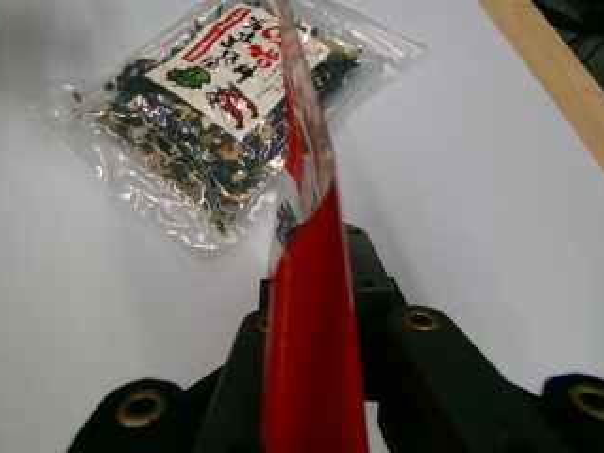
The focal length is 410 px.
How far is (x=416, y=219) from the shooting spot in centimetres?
31.1

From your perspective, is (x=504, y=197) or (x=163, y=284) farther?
(x=504, y=197)

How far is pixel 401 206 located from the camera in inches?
12.40

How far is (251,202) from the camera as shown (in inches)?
11.61

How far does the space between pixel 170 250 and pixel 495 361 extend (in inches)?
9.21

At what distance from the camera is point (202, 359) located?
0.862 ft

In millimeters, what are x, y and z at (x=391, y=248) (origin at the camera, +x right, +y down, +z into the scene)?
(65, 16, 301)

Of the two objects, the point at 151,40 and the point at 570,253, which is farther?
the point at 151,40

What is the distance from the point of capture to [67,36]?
363mm

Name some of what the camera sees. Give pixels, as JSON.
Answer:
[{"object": "red film", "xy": [310, 319]}]

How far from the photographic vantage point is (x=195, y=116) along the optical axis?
306 millimetres

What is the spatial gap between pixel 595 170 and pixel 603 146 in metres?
0.053

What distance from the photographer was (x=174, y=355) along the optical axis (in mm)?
263

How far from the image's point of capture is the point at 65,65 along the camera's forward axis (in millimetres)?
351

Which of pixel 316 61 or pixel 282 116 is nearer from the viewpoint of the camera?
pixel 282 116

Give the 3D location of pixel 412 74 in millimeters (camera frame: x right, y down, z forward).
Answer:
(98, -136, 368)

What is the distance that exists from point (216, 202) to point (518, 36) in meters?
0.349

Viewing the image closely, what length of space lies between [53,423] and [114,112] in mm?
220
